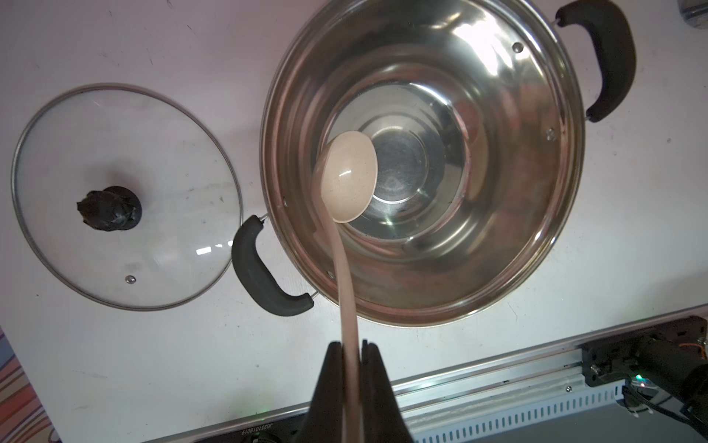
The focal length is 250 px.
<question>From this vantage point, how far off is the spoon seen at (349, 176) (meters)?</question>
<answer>Approximately 0.269 meters.</answer>
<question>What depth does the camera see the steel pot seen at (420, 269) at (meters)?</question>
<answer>About 0.288 meters from the camera.</answer>
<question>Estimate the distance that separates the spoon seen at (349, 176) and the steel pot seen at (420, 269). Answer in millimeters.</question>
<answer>130 millimeters or so.</answer>
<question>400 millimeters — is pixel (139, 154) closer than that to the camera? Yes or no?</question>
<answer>Yes.</answer>
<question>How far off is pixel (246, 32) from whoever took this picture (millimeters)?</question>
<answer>Maybe 270 millimeters.</answer>
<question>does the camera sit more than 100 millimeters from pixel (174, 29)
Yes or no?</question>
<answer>Yes.</answer>
